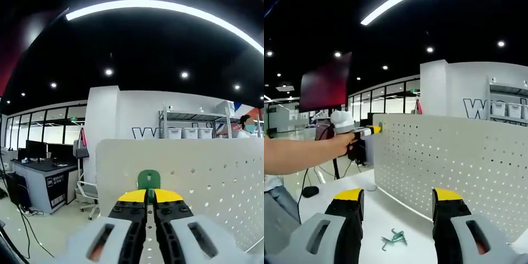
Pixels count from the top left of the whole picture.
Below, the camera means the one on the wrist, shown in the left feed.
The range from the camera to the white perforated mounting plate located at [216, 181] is 0.11 metres.
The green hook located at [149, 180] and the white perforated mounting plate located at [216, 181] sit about 0.09 metres from each other.
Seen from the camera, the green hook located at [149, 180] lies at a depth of 0.12 metres.
